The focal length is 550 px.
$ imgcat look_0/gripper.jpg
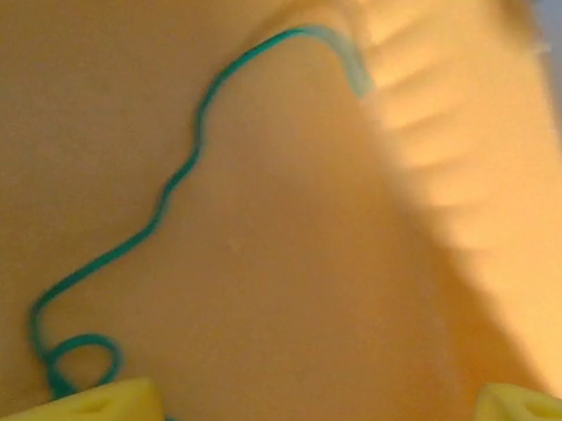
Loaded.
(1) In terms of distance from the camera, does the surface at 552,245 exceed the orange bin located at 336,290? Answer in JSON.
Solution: {"estimate": false}
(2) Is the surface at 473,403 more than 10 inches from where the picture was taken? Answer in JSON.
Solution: {"estimate": false}
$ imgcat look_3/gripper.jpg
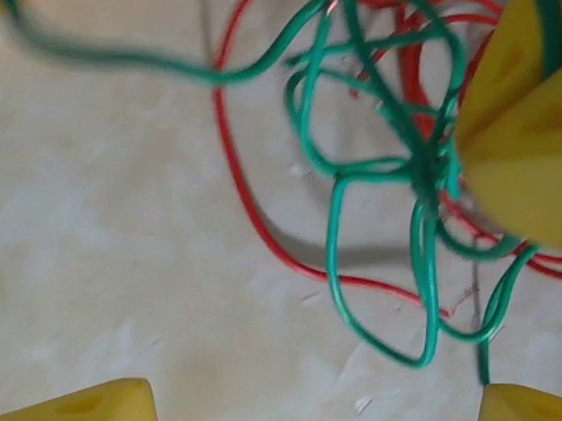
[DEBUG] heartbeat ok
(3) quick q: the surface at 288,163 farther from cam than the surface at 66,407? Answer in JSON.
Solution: {"estimate": true}
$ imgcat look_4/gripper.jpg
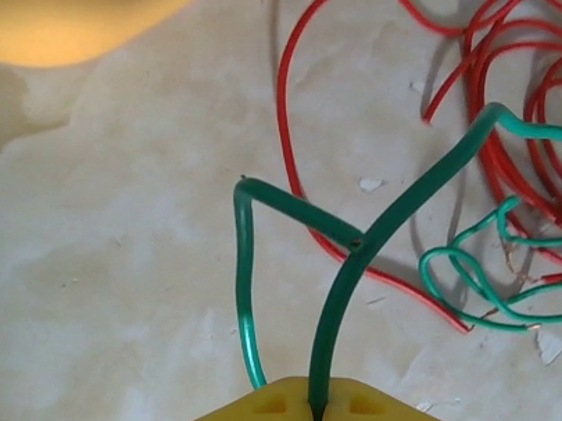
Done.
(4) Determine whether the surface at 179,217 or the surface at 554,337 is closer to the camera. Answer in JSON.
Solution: {"estimate": "surface at 179,217"}
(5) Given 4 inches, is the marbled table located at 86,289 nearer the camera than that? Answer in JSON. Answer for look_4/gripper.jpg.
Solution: {"estimate": false}
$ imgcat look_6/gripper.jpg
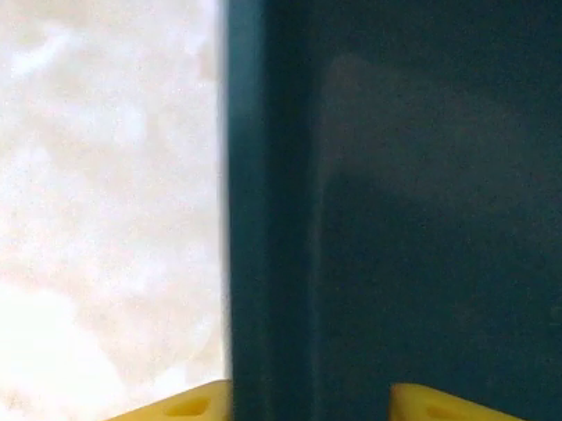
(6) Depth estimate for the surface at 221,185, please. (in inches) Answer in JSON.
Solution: {"estimate_in": 5.6}
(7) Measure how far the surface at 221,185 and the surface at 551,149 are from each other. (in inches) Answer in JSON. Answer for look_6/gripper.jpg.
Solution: {"estimate_in": 3.4}
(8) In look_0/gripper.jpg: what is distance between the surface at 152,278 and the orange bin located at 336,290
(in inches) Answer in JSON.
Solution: {"estimate_in": 2.5}
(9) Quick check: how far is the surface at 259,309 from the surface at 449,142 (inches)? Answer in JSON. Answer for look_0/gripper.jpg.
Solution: {"estimate_in": 3.3}
